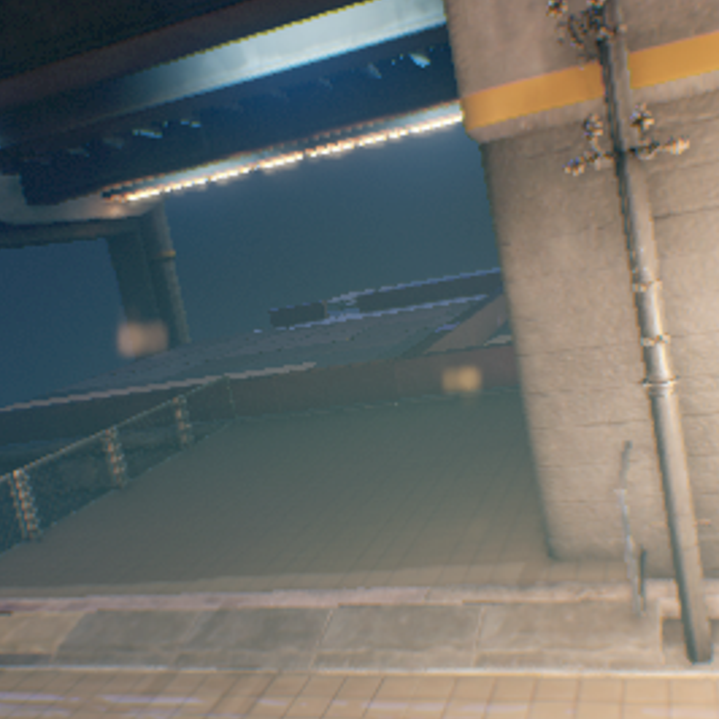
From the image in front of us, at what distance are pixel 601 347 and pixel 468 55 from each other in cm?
317

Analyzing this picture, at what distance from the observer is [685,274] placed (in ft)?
27.4

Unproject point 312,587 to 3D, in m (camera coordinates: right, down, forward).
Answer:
(-0.55, 2.60, 9.77)

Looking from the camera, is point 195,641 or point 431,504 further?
point 431,504

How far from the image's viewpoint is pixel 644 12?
7.97 m

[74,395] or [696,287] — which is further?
[74,395]

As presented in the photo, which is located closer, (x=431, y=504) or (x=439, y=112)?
(x=431, y=504)

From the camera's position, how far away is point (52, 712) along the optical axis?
328 inches

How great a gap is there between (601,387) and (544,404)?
1.95 feet

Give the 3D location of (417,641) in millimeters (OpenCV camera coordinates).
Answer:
(538, 2694, 8246)

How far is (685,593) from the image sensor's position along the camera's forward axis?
7126mm

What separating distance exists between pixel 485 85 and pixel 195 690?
6517 millimetres

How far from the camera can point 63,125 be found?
69.3 ft

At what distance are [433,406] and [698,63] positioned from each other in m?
11.0

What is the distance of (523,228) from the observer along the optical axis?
8.75 meters

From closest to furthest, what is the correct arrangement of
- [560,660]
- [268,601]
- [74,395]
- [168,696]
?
1. [560,660]
2. [168,696]
3. [268,601]
4. [74,395]

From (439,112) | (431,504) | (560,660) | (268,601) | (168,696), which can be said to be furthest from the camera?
(439,112)

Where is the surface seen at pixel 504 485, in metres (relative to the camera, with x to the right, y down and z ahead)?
(2.00, 1.77, 12.17)

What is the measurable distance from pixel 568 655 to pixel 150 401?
51.4 feet

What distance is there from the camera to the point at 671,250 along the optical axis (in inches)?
328

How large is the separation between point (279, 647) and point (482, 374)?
10.9 metres

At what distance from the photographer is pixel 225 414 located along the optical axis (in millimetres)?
20890

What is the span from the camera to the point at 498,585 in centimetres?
882
